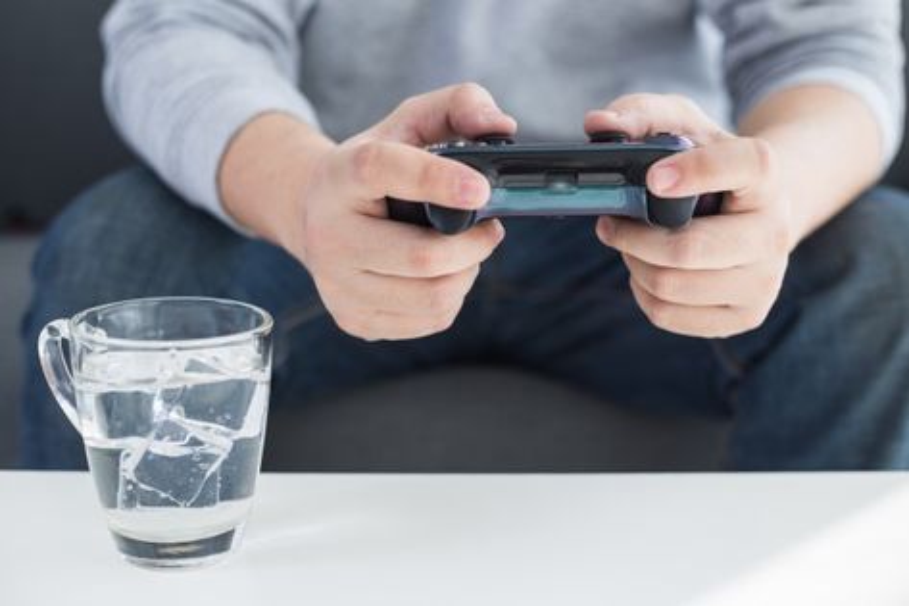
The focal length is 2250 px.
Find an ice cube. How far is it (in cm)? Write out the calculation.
Position in the image: (175, 464)
Edge pixels: (120, 499), (227, 433)
Apparent size = sqrt((227 - 120)**2 + (499 - 433)**2) = 126 px
Physical size ~ 5.6 cm
Distance from the camera = focal length * physical size / apparent size = 2250 * 5.6 / 126 = 100.0 cm
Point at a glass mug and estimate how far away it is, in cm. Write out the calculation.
Position in the image: (168, 418)
Edge pixels: (143, 299), (196, 564)
Apparent size = sqrt((196 - 143)**2 + (564 - 299)**2) = 270 px
Physical size ~ 12.0 cm
Distance from the camera = focal length * physical size / apparent size = 2250 * 12.0 / 270 = 100.0 cm
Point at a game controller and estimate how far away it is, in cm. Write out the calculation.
Position in the image: (562, 181)
Edge pixels: (389, 201), (719, 197)
Apparent size = sqrt((719 - 389)**2 + (201 - 197)**2) = 330 px
Physical size ~ 14.7 cm
Distance from the camera = focal length * physical size / apparent size = 2250 * 14.7 / 330 = 100.2 cm
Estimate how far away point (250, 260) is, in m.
1.46
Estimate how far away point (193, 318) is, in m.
1.06
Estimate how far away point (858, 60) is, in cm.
145.7
